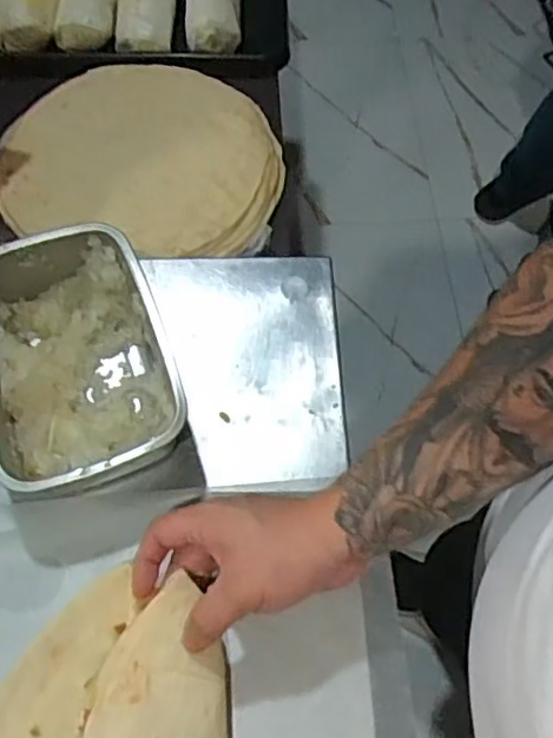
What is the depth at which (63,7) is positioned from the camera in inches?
28.80

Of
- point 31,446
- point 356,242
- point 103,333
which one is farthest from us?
point 356,242

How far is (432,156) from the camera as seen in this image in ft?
5.398

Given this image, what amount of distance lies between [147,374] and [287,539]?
0.199 metres

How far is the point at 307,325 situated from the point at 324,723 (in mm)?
290

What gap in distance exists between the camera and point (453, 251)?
1.550 metres

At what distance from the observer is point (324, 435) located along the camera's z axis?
1.815 ft

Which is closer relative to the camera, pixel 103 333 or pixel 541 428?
pixel 541 428

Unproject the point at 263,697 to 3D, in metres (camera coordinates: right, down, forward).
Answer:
(-0.008, 0.213, 0.467)

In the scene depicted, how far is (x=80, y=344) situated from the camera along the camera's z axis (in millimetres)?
550

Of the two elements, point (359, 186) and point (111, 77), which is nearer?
point (111, 77)

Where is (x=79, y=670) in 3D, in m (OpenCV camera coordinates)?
(-0.127, 0.195, 0.468)

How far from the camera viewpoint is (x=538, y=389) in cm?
36.4

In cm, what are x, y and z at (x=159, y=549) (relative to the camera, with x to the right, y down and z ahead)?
(-7.3, 11.3, 44.9)

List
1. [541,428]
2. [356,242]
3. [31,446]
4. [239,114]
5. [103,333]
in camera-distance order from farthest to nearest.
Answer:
[356,242], [239,114], [103,333], [31,446], [541,428]

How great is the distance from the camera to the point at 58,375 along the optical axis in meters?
0.530

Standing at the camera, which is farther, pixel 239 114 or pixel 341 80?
pixel 341 80

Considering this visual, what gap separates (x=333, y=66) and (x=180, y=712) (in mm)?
1571

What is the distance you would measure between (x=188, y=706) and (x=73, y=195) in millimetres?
462

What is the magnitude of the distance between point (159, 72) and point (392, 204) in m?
0.940

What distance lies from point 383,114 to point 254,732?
58.85 inches

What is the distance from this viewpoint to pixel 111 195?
674 mm

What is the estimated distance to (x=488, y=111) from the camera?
1675 mm
